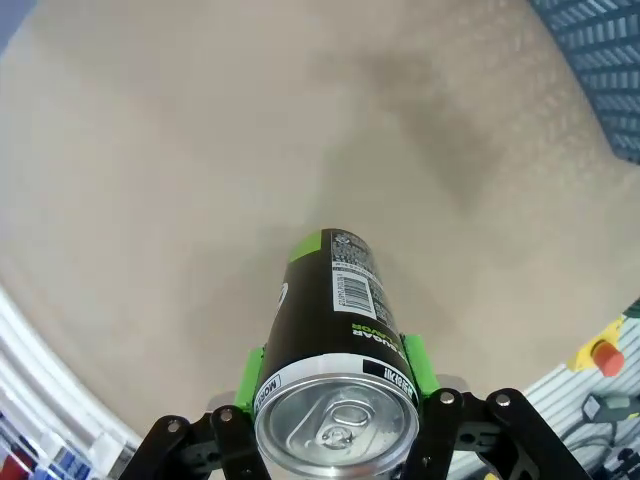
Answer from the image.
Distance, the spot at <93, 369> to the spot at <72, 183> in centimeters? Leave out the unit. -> 19.6
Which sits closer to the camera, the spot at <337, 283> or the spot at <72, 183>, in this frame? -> spot at <337, 283>
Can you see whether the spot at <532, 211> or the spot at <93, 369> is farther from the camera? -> spot at <93, 369>
